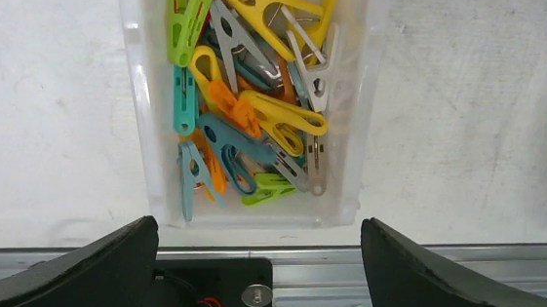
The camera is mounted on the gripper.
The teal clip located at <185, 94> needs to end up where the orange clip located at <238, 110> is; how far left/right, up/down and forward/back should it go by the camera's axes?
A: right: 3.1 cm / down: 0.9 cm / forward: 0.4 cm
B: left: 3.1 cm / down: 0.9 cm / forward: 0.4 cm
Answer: A
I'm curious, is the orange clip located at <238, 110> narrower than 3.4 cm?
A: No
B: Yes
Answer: B
